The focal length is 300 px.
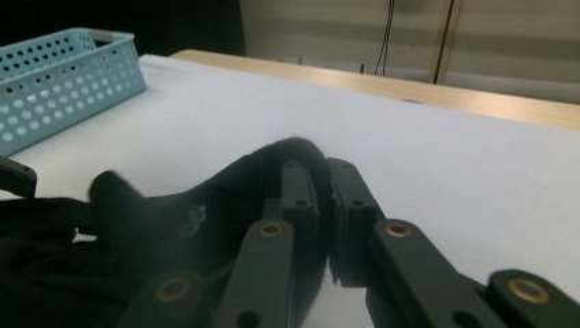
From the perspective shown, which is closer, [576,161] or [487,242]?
[487,242]

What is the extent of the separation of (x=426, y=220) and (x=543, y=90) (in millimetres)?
1791

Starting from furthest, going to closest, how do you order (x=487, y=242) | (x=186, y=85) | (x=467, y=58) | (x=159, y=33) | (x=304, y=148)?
(x=467, y=58) → (x=159, y=33) → (x=186, y=85) → (x=487, y=242) → (x=304, y=148)

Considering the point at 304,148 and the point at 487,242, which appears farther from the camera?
the point at 487,242

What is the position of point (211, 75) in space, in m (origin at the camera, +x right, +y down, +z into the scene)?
(-0.132, -0.151, 0.505)

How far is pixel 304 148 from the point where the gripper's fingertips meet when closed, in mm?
15

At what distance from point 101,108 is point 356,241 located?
47.1 cm

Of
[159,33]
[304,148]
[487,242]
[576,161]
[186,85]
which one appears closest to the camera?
[304,148]

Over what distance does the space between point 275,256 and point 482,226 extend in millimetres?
222

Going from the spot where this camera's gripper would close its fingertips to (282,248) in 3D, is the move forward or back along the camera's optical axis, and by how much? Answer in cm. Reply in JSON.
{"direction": "back", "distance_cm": 4.9}

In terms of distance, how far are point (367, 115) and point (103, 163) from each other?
1.023 ft

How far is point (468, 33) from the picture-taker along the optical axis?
1225mm

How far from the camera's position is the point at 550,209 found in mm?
227

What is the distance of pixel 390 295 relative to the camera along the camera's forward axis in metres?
0.062

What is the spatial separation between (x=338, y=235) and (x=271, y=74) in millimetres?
495

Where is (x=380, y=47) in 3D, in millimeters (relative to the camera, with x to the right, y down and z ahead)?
(443, -563, 1419)

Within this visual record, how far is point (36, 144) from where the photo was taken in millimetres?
383

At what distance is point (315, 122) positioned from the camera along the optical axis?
0.359 m

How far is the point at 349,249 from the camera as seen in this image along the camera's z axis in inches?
3.14

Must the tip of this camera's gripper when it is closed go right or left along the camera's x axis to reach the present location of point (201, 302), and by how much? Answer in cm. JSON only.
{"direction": "left", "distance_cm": 2.5}

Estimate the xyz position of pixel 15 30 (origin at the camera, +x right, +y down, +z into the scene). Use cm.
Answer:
(-69.3, -33.9, 75.1)

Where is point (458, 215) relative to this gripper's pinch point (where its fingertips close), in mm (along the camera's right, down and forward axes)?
(125, 32, 120)

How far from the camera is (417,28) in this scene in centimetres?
129.3

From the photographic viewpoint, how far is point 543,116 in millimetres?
354

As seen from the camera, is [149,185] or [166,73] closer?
[149,185]

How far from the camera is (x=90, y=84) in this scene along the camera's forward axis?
410mm

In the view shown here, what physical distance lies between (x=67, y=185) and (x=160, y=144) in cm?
10.2
